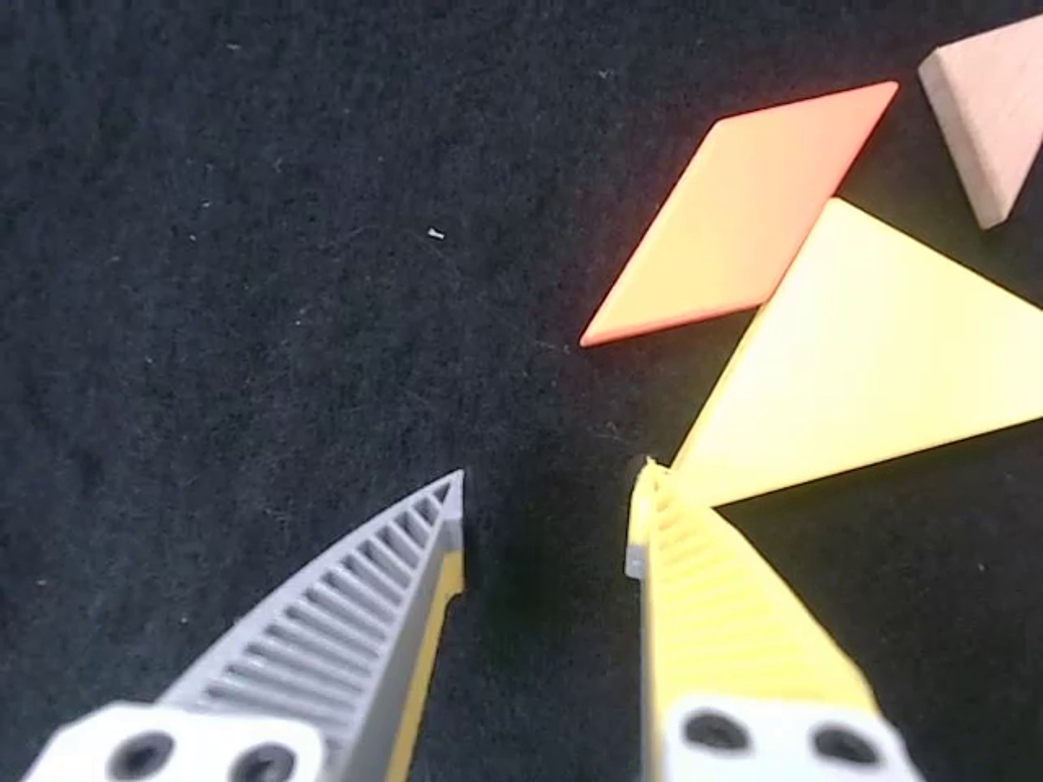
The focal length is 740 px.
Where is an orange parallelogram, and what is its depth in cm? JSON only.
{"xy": [729, 228], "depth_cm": 13.9}
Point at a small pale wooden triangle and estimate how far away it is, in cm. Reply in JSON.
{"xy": [983, 80], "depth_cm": 14.1}
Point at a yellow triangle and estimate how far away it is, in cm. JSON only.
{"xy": [885, 351], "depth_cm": 13.6}
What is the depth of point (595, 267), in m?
0.143
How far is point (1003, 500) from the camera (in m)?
0.139
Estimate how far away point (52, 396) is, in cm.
14.3
